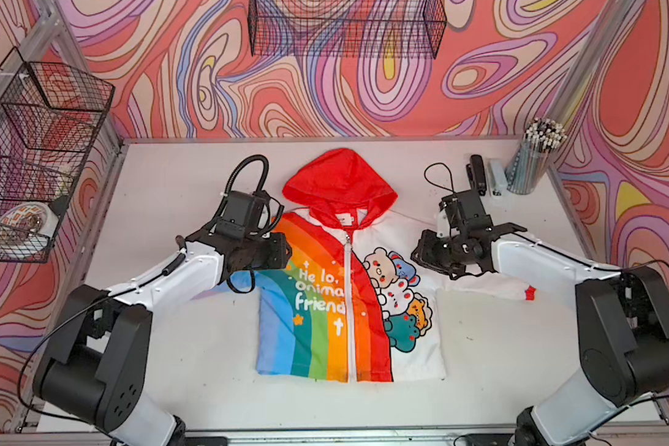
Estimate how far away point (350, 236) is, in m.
1.007
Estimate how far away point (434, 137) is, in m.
1.260
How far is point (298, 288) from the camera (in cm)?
91.7
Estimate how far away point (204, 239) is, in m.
0.661
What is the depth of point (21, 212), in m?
0.741
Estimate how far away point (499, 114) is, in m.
1.214
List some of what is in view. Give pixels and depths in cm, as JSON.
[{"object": "black stapler", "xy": [477, 176], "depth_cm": 110.1}, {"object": "round item in left basket", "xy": [23, 222], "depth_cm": 74.8}, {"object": "metal cup of pencils", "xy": [526, 167], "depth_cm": 104.6}]
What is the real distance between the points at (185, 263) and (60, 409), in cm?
20.3
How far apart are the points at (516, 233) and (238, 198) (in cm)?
43.1
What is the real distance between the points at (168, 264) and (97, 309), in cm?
10.6
